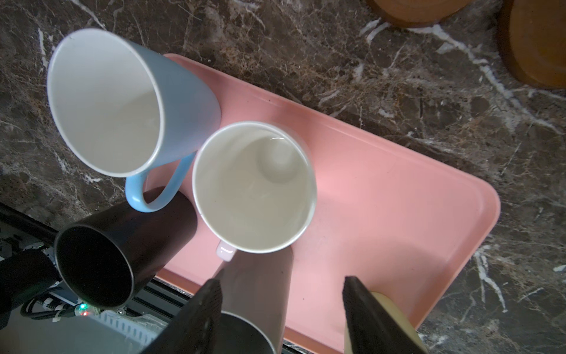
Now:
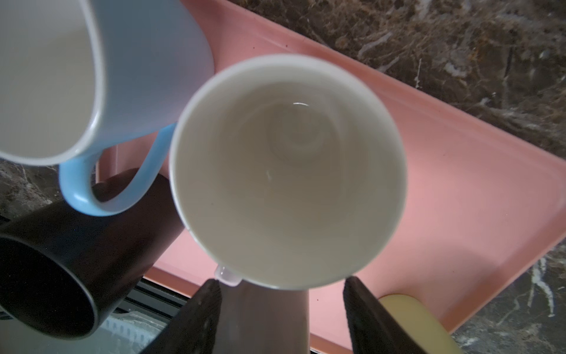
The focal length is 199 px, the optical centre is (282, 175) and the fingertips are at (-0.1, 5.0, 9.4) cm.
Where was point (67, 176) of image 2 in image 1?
[130, 185]
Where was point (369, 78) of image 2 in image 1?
[326, 121]
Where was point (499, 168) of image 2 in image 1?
[429, 181]
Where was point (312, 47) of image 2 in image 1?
[285, 102]
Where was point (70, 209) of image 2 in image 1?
[127, 207]
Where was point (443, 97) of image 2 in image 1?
[380, 131]
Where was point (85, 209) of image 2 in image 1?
[137, 206]
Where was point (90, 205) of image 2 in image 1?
[141, 203]
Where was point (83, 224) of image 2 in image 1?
[133, 218]
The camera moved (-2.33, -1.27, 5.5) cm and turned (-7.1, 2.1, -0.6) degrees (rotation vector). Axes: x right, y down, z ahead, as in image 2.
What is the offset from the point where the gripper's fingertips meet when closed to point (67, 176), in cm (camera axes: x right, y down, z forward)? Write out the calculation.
Match in image 1: (130, 185)
Lens distortion: small
Corrected for the turn = (130, 185) rotated by (7.1, -2.1, 0.6) degrees = (118, 159)
Shift in x = 118 - 67 = 51 px
Pixels from centre = 118 - 282 = -164 px
Depth = (focal length × move right - pixels from centre × move ahead) / shift = (199 × (-2.33) - (-164) × 5.5) / 51 = (-463.67 - (-902)) / 51 = 438.33 / 51 = 8.6 cm
Right of the camera = (x - centre x) × depth / focal length = (67 - 282) × 8.6 / 199 = -9.3 cm
Down from the camera = (y - centre y) × depth / focal length = (176 - 175) × 8.6 / 199 = 0.0 cm
Offset = (right, down, depth) - fingertips = (-9.3, 0.0, 8.6) - (-0.1, 5.0, 9.4) = (-9.2, -5.0, -0.8) cm
Between the fingers? no
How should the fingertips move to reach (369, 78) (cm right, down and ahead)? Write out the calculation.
Match in image 1: (326, 121)
Lens distortion: small
Corrected for the turn = (326, 121) rotated by (7.1, -2.1, 0.6) degrees = (321, 94)
Shift in x = 321 - 369 = -48 px
Pixels from centre = 321 - 282 = 39 px
Depth = (focal length × move right - pixels from centre × move ahead) / shift = (199 × (-2.33) - 39 × 5.5) / (-48) = (-463.67 - 214.5) / (-48) = -678.17 / (-48) = 14.1 cm
Right of the camera ≈ 6.2 cm
Down from the camera ≈ -6.4 cm
Offset = (right, down, depth) - fingertips = (6.2, -6.4, 14.1) - (-0.1, 5.0, 9.4) = (6.3, -11.4, 4.7) cm
Between the fingers? no
